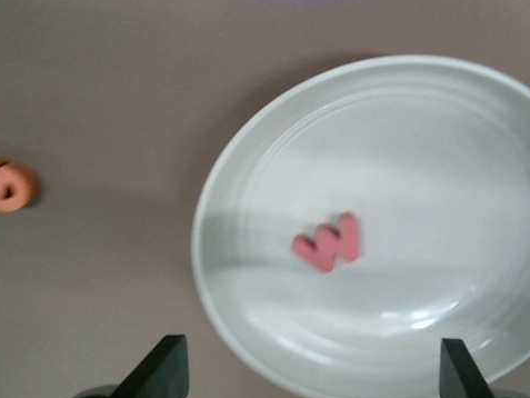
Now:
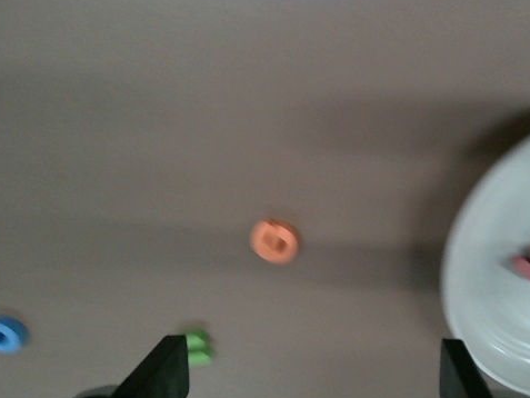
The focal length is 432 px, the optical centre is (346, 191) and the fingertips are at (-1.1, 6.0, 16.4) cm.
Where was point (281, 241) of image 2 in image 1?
[10, 186]
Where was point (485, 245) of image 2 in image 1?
[257, 216]
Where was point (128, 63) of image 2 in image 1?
out of view
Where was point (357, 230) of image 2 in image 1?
[110, 182]
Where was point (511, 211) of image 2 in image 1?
[288, 180]
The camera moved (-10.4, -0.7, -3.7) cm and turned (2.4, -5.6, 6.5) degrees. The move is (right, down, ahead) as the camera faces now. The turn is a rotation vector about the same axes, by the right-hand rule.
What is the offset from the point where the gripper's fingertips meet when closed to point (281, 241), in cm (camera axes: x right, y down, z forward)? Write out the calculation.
Same point in image 1: (10, 186)
Lens distortion: small
With the camera's turn undone = (10, 186) rotated by (-2.4, 5.6, -6.5) degrees = (75, 237)
Shift in x = 75 - 281 = -206 px
Pixels from centre = 75 - 346 = -271 px
Depth = (focal length * move right - pixels from centre * move ahead) / shift = (432 * (-10.4) - (-271) * (-3.7)) / (-206) = (-4492.8 - 1002.7) / (-206) = -5495.5 / (-206) = 26.7 cm
Right of the camera = (x - centre x) * depth / focal length = (281 - 346) * 26.7 / 432 = -4.0 cm
Down from the camera = (y - centre y) * depth / focal length = (241 - 191) * 26.7 / 432 = 3.1 cm
From the fingertips = (right, down, depth) - fingertips = (-4.0, 3.1, 26.7) - (-1.1, 6.0, 16.4) = (-2.9, -2.9, 10.3) cm
Would the fingertips close on that exact spot? no
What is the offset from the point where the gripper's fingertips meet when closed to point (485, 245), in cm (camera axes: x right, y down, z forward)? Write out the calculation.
Same point in image 1: (257, 216)
Lens distortion: small
With the camera's turn undone = (257, 216) rotated by (-2.4, 5.6, -6.5) degrees = (304, 241)
Shift in x = 304 - 485 = -181 px
Pixels from centre = 304 - 346 = -42 px
Depth = (focal length * move right - pixels from centre * move ahead) / shift = (432 * (-10.4) - (-42) * (-3.7)) / (-181) = (-4492.8 - 155.4) / (-181) = -4648.2 / (-181) = 25.7 cm
Right of the camera = (x - centre x) * depth / focal length = (485 - 346) * 25.7 / 432 = 8.3 cm
Down from the camera = (y - centre y) * depth / focal length = (245 - 191) * 25.7 / 432 = 3.2 cm
From the fingertips = (right, down, depth) - fingertips = (8.3, 3.2, 25.7) - (-1.1, 6.0, 16.4) = (9.4, -2.8, 9.3) cm
Would the fingertips close on that exact spot? no
